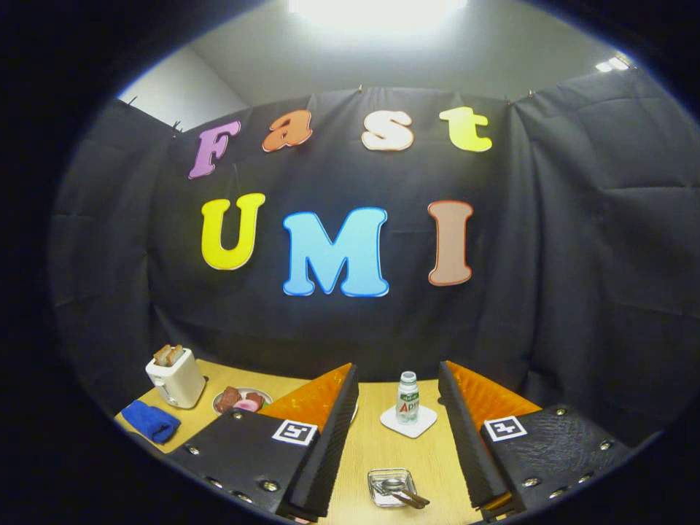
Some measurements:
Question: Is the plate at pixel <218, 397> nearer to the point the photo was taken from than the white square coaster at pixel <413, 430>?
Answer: nope

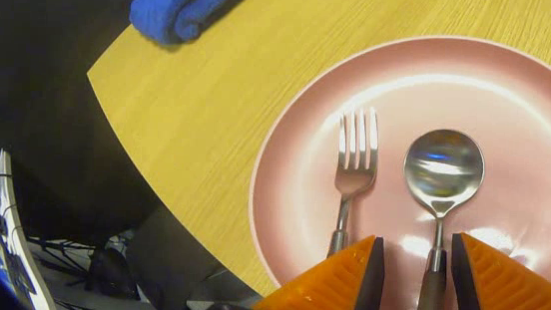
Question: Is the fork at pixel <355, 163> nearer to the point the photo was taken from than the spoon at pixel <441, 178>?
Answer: nope

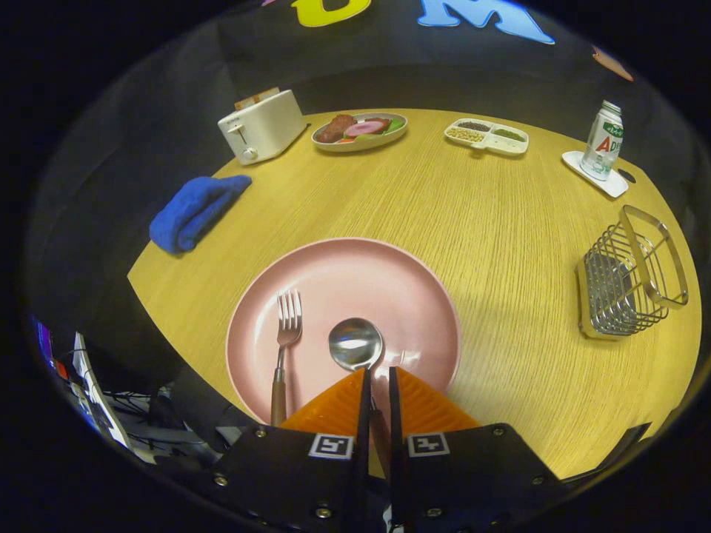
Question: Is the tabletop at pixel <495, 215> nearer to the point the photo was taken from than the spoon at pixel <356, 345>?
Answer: nope

